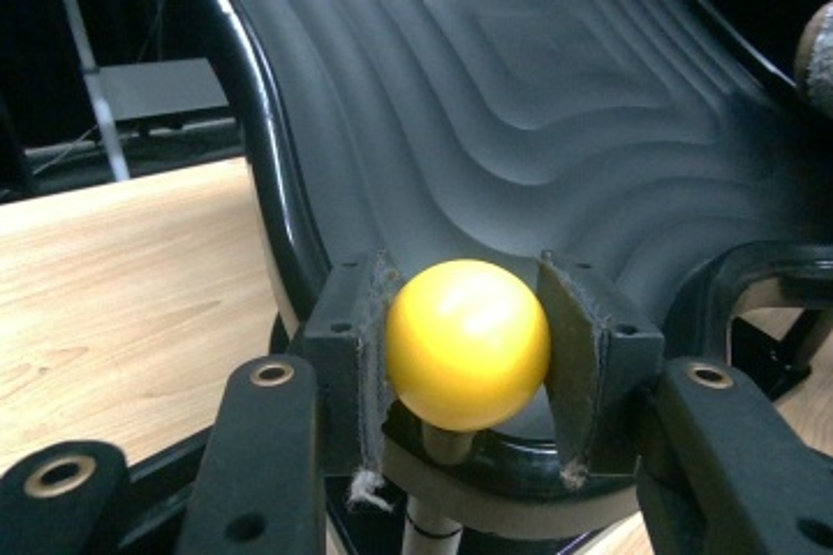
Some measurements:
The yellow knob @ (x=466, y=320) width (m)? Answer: 0.030 m.
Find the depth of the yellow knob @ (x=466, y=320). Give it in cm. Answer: 8.8 cm.
